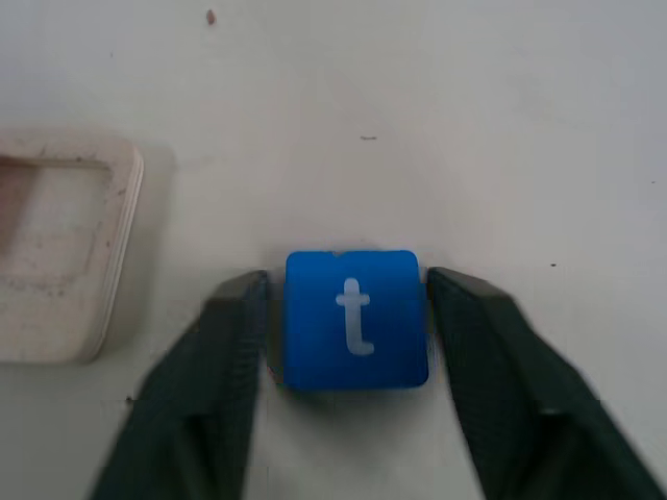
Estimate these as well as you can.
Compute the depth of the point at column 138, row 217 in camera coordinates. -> From the viewpoint of this photo, the point at column 138, row 217 is 10.9 centimeters away.
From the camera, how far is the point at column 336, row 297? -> The depth of the point at column 336, row 297 is 9.7 centimeters.
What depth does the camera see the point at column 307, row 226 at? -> The point at column 307, row 226 sits 11.0 centimeters from the camera.
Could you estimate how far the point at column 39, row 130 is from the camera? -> The depth of the point at column 39, row 130 is 11.1 centimeters.
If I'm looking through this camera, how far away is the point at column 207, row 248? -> The distance from the camera to the point at column 207, row 248 is 10.8 centimeters.
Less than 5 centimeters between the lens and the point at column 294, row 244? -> Nope
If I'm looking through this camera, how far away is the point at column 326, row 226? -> The scene depth at the point at column 326, row 226 is 11.0 centimeters.
